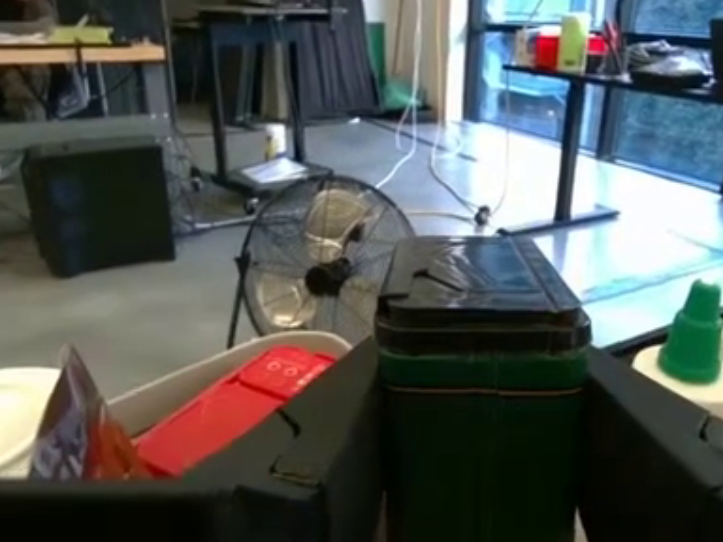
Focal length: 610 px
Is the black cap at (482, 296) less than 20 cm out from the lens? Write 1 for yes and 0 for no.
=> 1
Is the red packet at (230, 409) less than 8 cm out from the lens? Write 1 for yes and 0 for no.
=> 0
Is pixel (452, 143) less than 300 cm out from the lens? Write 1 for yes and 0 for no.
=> 0
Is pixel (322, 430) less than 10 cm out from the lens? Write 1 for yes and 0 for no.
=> 1
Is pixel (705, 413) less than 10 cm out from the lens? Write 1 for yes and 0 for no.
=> 1
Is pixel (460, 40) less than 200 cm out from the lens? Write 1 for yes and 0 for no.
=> 0
